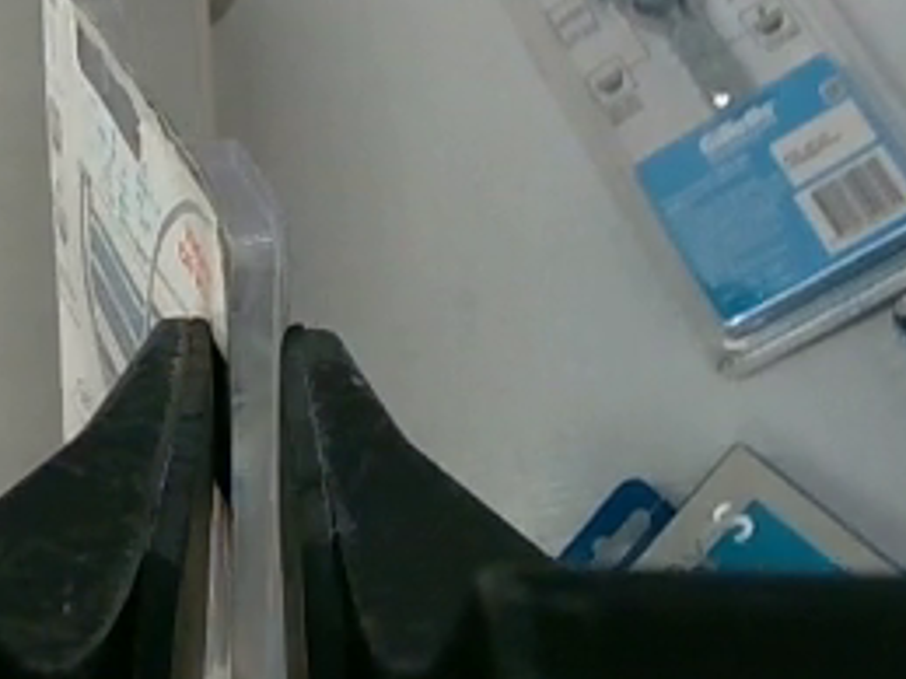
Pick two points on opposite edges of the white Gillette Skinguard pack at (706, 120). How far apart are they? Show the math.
Actual size: about 10.1 cm
Opposite edges: (610, 181), (848, 33)
Size in the image = sqrt((848 - 610)^2 + (181 - 33)^2) = 280 px
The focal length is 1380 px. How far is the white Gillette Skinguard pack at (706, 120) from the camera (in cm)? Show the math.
Distance from the camera = focal length * actual size / size in the image = 1380 * 10.1 / 280 = 49.8 cm
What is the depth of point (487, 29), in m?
0.575
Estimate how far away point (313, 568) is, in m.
0.083
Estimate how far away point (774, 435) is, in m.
0.482
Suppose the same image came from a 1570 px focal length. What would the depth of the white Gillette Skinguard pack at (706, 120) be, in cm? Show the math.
Distance from the camera = focal length * actual size / size in the image = 1570 * 10.1 / 280 = 56.6 cm
